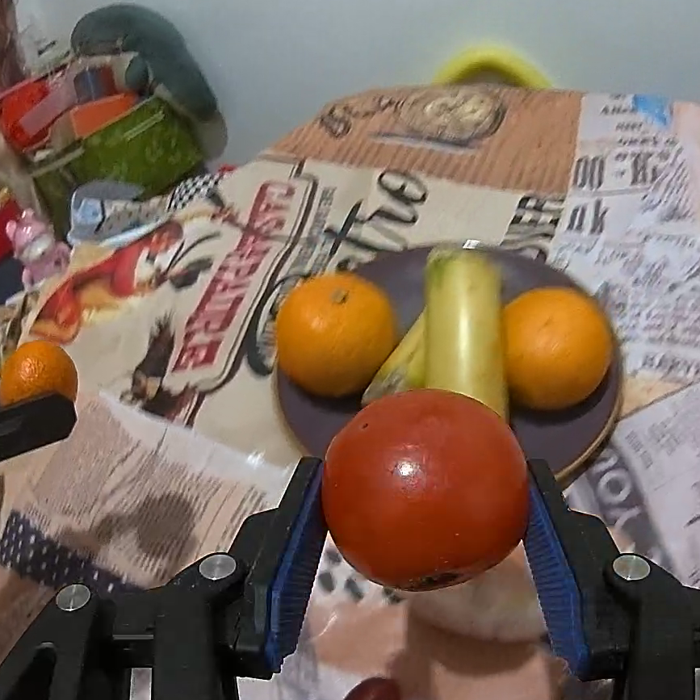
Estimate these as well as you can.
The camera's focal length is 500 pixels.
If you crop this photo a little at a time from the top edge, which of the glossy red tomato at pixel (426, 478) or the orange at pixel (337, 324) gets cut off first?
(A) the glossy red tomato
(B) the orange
(B) the orange
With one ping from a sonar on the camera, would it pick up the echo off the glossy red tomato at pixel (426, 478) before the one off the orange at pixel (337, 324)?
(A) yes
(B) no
(A) yes
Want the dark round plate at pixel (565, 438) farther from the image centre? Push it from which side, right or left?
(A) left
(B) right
(A) left
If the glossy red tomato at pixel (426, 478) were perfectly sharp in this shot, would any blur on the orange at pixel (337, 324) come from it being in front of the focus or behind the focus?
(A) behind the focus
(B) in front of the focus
(A) behind the focus
